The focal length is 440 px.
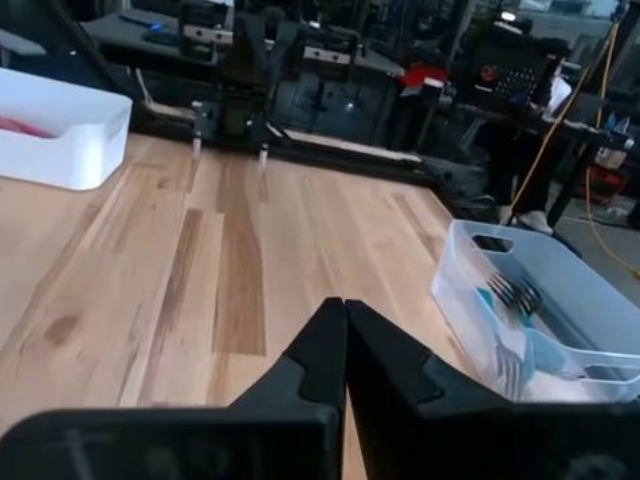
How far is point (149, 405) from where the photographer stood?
0.28 m

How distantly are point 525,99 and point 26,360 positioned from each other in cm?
265.7

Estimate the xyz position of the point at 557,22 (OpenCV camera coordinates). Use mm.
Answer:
(1827, -1681, 3369)

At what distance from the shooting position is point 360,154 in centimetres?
82.0

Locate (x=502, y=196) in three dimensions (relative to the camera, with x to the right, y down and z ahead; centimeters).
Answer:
(134.4, -32.2, 323.6)

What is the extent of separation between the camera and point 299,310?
1.328 ft

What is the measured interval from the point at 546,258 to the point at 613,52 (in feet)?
13.24

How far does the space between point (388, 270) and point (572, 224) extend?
3780 millimetres

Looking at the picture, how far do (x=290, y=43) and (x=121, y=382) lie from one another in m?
0.34

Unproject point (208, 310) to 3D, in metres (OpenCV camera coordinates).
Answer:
(-0.096, 0.061, 0.372)

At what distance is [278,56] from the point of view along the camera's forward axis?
0.41 metres

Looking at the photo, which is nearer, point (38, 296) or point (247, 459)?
point (247, 459)

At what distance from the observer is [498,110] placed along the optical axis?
2.39m

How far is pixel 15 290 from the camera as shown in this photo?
0.33 meters

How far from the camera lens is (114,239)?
1.394ft

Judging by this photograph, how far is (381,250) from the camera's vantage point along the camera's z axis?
55.1 cm

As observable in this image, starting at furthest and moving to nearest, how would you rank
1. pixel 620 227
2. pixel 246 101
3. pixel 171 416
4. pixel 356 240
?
pixel 620 227
pixel 246 101
pixel 356 240
pixel 171 416

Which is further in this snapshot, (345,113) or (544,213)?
(345,113)

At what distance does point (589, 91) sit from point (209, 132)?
11.071 ft

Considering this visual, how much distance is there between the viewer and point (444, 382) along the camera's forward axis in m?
0.07

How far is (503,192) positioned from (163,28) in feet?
9.03

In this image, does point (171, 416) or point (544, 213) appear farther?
point (544, 213)

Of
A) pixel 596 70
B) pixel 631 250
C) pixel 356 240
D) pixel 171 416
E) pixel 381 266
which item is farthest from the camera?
pixel 631 250
